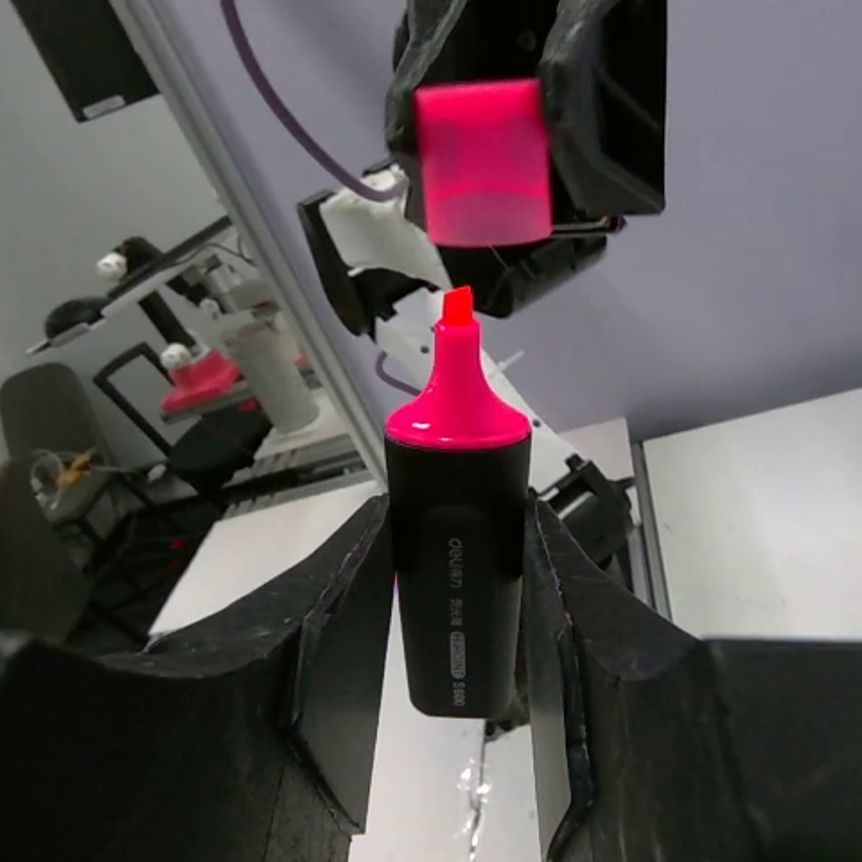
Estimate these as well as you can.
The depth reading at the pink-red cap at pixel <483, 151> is 14 centimetres.
